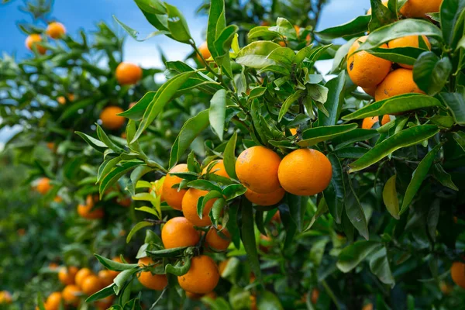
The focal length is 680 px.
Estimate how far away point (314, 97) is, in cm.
80.2
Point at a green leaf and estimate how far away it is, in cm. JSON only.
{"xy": [394, 106], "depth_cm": 71.8}
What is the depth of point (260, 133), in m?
0.798
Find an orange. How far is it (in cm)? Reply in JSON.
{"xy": [304, 172], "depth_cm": 75.8}
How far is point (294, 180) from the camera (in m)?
0.765
